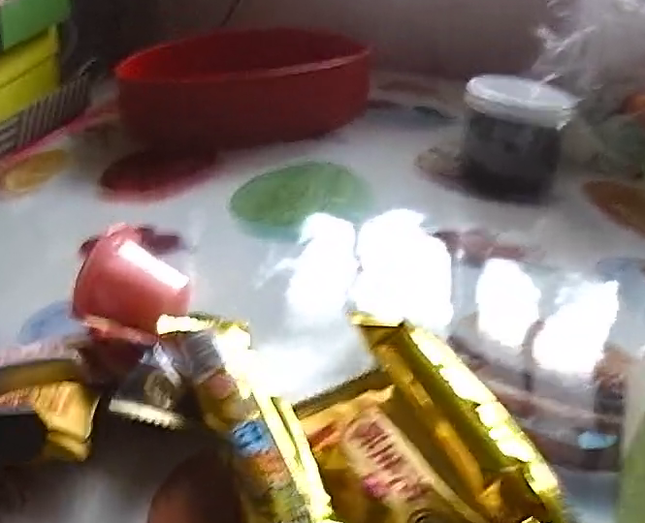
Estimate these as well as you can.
which of the spot at (518,473) and the spot at (597,28) does the camera see from farther away spot at (597,28)
How much distance separates the camera from the spot at (250,321)? Answer in cm. 26.0
Where along the depth axis is the spot at (563,384), counting from the camera? Answer in cm. 21.9
How far apart, point to point, are the spot at (597,28) and the spot at (250,321)? Answer in cm. 33.0
What is the direct line distance between the spot at (518,473) and the spot at (188,2)? Answer in cm. 70.0
How far from the camera would you say the spot at (254,315) is? Answer in cm. 26.3
The spot at (188,2) — depth? Answer in cm. 68.9
Estimate depth: the spot at (610,248). Answer in cm. 31.3
